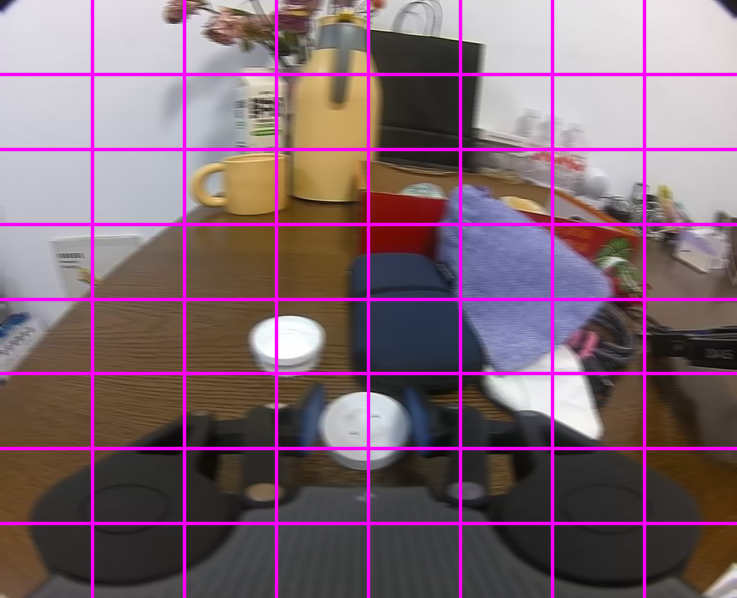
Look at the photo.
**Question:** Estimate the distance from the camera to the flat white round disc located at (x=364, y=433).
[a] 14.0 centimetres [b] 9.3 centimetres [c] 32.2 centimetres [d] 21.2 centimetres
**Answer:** a

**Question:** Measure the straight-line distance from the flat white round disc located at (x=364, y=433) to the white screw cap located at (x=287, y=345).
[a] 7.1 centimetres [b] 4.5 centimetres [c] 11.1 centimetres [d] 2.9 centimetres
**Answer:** a

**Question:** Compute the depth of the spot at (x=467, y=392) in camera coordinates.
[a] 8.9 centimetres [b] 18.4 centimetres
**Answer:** b

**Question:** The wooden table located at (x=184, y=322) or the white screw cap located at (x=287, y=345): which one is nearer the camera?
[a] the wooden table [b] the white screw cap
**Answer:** b

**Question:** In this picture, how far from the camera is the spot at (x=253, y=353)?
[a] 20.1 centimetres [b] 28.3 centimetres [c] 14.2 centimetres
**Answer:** a

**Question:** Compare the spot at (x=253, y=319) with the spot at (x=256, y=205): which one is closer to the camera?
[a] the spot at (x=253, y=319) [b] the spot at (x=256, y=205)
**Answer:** a

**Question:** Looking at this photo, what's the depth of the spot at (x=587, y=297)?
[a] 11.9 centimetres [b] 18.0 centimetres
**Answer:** b

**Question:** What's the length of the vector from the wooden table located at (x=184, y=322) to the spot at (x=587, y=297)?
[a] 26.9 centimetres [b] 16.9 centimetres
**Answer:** a

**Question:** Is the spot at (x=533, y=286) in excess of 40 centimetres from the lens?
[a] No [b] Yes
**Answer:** a

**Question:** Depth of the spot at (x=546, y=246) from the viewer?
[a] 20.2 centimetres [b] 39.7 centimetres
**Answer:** a

